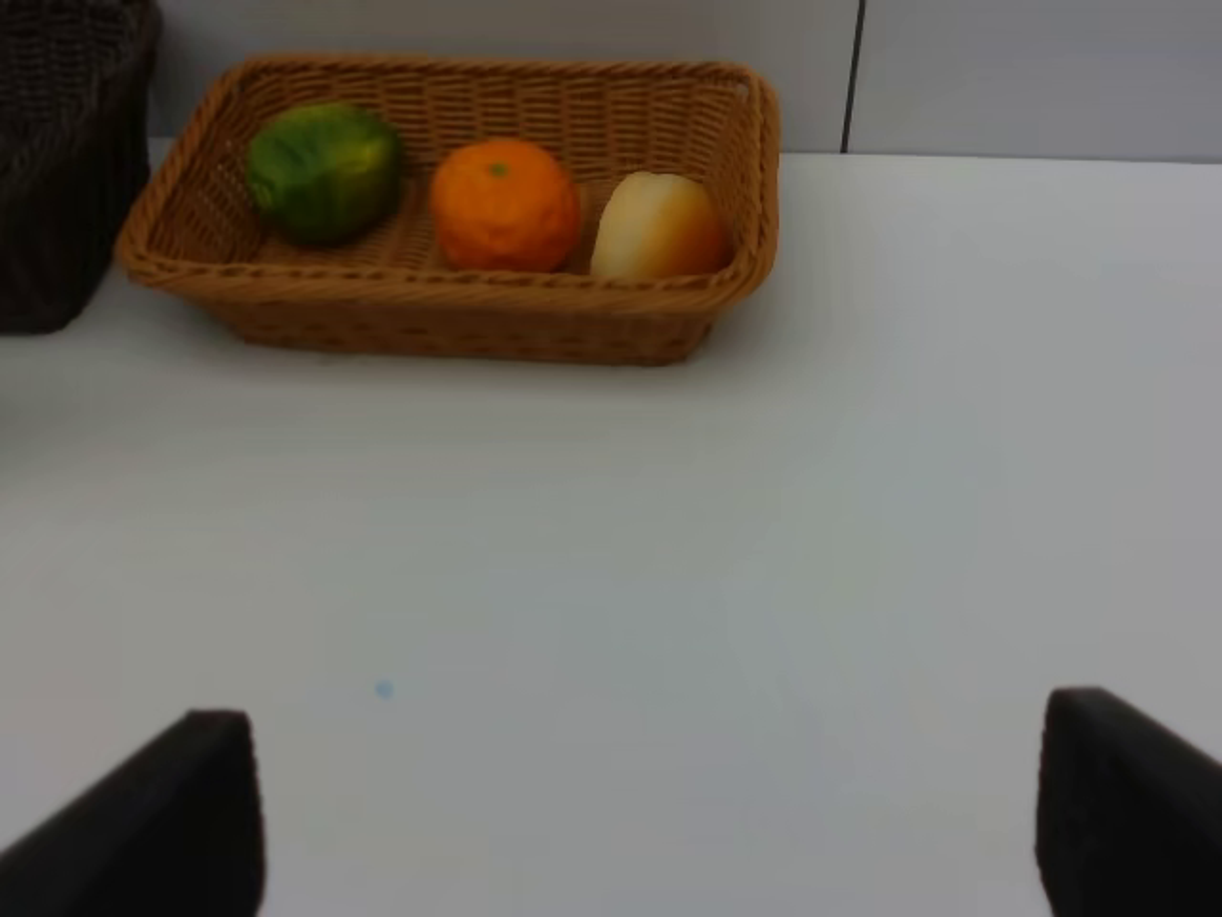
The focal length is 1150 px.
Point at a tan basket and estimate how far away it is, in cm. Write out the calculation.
Pixel: (461, 316)
Edge pixels: (137, 202), (778, 216)
Size in pixels = √((778 − 137)² + (216 − 202)²) = 641 px
True size ≈ 29.6 cm
Distance = focal length × true size ÷ size in pixels = 1150 × 29.6 ÷ 641 = 53.1 cm
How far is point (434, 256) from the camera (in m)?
0.60
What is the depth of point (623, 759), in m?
0.41
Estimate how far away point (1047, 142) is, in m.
0.65
